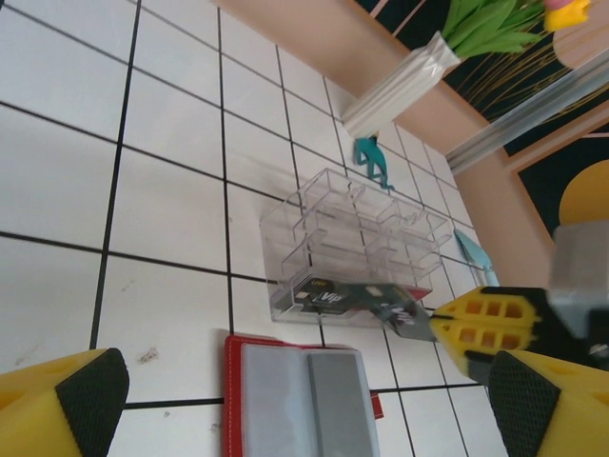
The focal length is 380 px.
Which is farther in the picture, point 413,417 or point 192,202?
point 413,417

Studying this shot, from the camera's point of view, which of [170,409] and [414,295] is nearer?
[170,409]

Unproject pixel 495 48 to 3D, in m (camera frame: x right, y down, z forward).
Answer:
(0.249, -0.236, 0.482)

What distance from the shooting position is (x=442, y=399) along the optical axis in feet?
1.448

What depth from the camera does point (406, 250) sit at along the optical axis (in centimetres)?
47.9

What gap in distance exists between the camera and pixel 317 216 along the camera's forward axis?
17.25 inches

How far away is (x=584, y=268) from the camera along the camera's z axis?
0.153 m

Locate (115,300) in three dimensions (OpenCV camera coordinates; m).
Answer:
(-0.126, 0.047, 0.251)

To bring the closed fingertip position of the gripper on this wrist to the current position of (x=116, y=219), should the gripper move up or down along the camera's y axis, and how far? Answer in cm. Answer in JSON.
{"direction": "up", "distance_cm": 4.3}

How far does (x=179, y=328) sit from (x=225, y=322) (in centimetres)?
3.9

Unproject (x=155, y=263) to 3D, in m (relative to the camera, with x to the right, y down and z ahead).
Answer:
(-0.111, 0.024, 0.282)

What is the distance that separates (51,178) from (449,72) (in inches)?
26.89

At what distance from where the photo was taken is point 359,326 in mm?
403

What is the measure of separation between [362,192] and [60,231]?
37.1 cm

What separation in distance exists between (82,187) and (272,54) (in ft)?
1.245

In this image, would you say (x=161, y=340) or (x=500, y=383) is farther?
(x=161, y=340)

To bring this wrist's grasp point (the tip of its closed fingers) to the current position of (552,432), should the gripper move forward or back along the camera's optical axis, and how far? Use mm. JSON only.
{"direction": "back", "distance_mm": 22}

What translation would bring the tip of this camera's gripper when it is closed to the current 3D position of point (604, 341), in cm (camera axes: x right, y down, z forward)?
(12.0, 1.0, 5.6)

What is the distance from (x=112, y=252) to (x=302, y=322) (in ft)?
0.572

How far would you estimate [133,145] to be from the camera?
318 millimetres

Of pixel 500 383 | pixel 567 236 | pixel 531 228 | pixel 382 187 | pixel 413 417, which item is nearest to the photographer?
pixel 500 383

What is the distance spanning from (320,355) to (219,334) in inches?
3.71

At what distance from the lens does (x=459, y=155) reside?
0.892 metres

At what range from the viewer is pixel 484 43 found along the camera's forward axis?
477mm

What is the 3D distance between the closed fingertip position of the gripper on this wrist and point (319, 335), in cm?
27.3

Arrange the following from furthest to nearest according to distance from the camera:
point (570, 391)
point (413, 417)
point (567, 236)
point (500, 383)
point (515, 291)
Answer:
point (413, 417) > point (515, 291) > point (567, 236) > point (500, 383) > point (570, 391)

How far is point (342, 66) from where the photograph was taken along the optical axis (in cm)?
64.9
